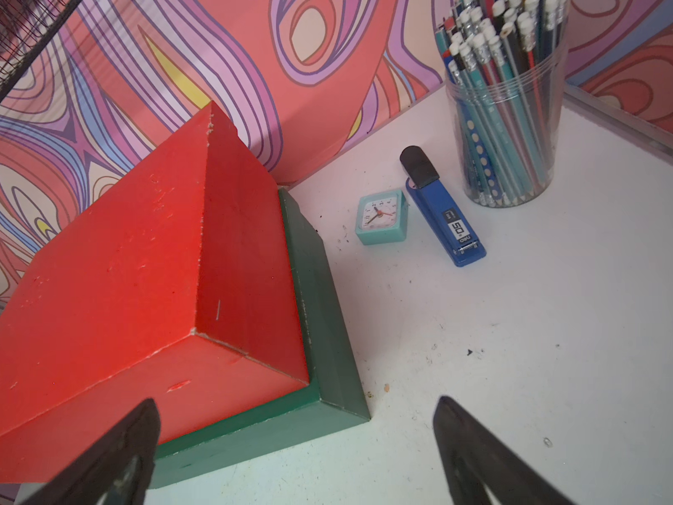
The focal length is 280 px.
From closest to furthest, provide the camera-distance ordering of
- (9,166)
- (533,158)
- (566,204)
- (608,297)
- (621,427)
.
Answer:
(621,427) → (608,297) → (533,158) → (566,204) → (9,166)

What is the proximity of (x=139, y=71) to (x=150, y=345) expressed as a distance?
0.444 meters

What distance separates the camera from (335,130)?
0.539m

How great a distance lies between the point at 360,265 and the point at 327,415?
0.198 meters

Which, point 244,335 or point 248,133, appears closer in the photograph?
point 244,335

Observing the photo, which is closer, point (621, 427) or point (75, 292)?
point (75, 292)

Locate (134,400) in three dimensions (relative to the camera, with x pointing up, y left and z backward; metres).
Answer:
(-0.091, 0.133, -0.170)

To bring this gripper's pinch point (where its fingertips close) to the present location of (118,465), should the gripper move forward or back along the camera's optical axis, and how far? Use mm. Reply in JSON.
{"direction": "back", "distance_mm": 27}

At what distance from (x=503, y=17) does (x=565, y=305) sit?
0.230m

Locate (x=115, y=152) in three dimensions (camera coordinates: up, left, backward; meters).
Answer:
(0.168, 0.397, -0.459)

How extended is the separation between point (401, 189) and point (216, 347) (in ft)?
1.167

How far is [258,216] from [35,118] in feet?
1.522

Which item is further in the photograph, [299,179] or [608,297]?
[299,179]

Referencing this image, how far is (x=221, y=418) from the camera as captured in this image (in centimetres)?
23.0

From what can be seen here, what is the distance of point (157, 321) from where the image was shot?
0.481 feet

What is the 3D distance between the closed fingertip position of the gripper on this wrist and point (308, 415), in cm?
16.0

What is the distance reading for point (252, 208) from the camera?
0.255 meters

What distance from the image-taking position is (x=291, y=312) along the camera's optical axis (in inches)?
9.35

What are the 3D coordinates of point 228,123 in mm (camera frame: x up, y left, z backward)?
(128, 117, -289)

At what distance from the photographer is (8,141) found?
0.403 m

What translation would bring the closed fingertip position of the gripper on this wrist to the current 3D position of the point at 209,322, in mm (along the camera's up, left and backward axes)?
(16, 55, -48)

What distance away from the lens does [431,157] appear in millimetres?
443

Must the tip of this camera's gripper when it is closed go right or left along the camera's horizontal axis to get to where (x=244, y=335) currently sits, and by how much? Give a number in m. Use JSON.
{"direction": "left", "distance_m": 0.044}

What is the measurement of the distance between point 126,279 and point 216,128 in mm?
150

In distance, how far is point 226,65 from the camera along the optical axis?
42.2cm

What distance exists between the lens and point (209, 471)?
33.0 centimetres

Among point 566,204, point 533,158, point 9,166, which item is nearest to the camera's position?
point 533,158
